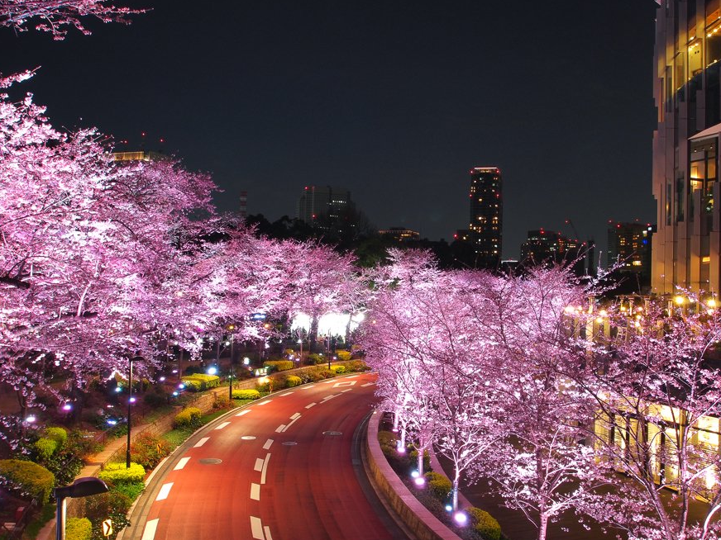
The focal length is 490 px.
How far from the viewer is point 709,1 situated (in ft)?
61.4

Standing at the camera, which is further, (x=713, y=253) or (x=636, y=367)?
(x=713, y=253)

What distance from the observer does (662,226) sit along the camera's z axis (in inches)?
851

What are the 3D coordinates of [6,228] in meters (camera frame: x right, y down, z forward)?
(-6.53, -0.77, 9.24)

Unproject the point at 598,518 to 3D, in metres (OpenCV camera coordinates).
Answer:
(4.49, 4.70, 9.08)

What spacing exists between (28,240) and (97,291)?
4031 millimetres

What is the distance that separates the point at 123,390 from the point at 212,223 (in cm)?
903

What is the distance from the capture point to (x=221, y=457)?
58.9 ft

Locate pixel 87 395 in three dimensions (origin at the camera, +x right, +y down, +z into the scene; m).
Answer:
(-10.68, 4.93, 19.59)

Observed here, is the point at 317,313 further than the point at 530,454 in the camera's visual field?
Yes

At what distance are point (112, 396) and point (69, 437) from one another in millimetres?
5516

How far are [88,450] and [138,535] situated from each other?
4.14 metres

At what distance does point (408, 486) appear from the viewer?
1498 cm

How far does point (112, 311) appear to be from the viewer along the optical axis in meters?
16.7

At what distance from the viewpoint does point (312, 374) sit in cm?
3386

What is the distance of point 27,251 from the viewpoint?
1022cm

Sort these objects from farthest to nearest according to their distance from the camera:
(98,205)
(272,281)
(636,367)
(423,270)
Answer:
(423,270), (272,281), (98,205), (636,367)

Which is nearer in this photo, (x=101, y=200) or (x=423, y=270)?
(x=101, y=200)

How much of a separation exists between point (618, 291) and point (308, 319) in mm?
25532

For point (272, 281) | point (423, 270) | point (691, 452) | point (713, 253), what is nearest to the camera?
point (691, 452)

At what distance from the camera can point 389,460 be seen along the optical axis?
17.5m

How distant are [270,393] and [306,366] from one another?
7.29 meters

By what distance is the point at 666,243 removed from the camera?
20.7m
